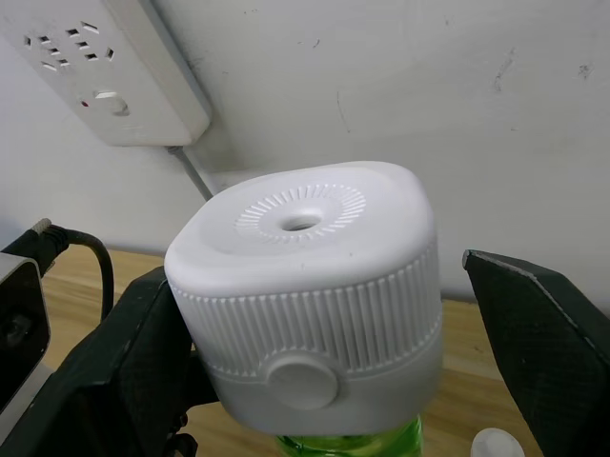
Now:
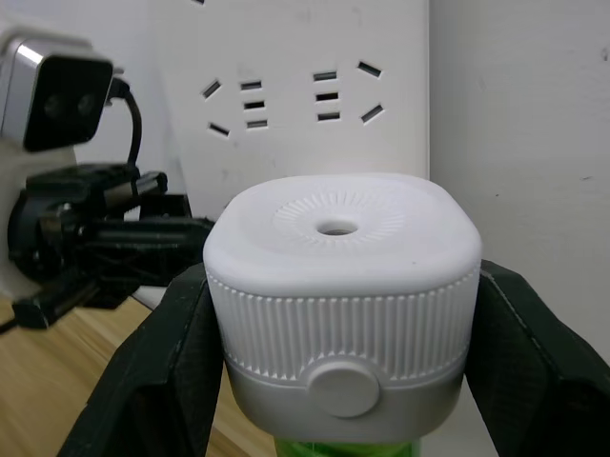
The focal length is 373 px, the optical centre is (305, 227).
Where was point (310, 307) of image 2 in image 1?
moved
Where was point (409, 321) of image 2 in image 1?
moved
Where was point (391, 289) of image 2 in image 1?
moved
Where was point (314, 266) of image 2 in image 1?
moved
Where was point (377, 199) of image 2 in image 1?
moved
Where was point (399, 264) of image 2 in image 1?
moved
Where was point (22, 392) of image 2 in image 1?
hidden
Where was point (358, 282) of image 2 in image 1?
moved
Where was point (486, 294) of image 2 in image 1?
on the gripper
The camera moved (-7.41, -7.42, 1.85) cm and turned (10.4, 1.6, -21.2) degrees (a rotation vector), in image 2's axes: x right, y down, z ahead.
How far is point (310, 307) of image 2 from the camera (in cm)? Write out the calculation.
Match in image 1: it moved, so can't triangulate
Depth by eye: about 6.3 cm
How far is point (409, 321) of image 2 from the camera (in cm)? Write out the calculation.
Match in image 1: it moved, so can't triangulate
Depth by eye: about 6.3 cm
